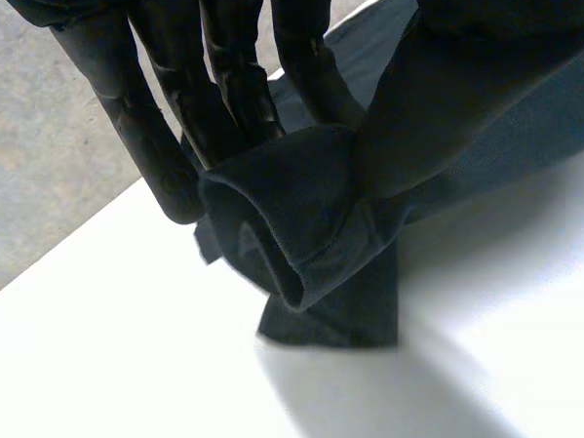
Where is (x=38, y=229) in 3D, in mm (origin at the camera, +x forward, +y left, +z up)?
(622, 420, -18)

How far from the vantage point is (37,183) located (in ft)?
1.965

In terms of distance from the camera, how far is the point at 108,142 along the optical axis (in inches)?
24.73

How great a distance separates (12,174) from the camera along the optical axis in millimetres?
578

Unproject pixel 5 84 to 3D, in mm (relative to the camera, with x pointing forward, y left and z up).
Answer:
(538, 413, 194)

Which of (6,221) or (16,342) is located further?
(6,221)

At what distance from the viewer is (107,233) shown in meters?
0.564

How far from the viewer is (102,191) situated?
650mm

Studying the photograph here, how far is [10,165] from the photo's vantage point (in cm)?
57.4

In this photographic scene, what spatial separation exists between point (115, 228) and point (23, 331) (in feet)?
0.565

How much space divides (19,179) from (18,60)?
0.175m

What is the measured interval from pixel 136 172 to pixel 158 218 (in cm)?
19.3

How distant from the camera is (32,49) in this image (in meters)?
0.539

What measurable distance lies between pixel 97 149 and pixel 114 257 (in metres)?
0.231

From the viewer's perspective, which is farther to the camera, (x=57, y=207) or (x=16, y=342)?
(x=57, y=207)

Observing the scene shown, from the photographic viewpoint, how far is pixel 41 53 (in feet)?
1.790

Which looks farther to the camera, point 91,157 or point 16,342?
point 91,157

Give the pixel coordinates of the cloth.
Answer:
(304,222)
